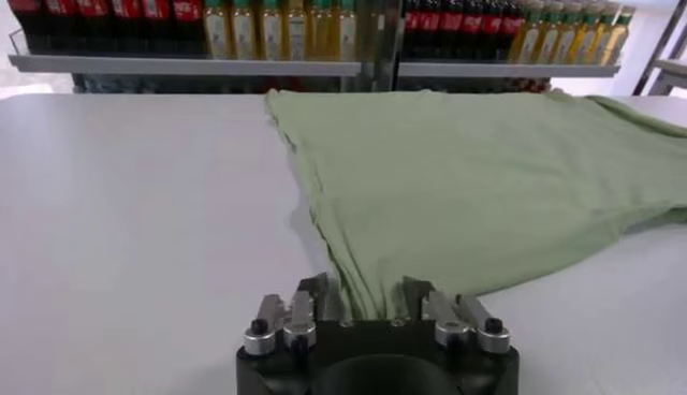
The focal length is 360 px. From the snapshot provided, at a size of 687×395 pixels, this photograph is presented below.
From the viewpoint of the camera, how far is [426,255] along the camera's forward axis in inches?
10.05

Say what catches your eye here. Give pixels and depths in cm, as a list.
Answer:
- shirt (483, 183): 35.5 cm

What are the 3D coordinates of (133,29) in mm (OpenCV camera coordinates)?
(-531, -438, 886)

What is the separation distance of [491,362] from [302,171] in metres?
0.242

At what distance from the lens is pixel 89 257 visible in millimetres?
239

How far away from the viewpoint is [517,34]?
3.735ft

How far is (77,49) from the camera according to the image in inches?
34.65

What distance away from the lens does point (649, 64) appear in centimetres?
112.9

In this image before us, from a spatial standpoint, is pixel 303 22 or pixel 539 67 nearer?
pixel 303 22

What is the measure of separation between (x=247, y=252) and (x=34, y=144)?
0.947 ft

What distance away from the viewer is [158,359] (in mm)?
181

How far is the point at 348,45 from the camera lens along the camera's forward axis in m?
1.022

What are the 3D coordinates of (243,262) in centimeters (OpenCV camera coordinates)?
(-7.0, 4.1, 24.7)

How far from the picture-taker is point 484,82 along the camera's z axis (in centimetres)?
140.4

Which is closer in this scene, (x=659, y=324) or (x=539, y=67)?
(x=659, y=324)

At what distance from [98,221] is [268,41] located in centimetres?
83.5

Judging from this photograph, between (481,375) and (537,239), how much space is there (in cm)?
17.4
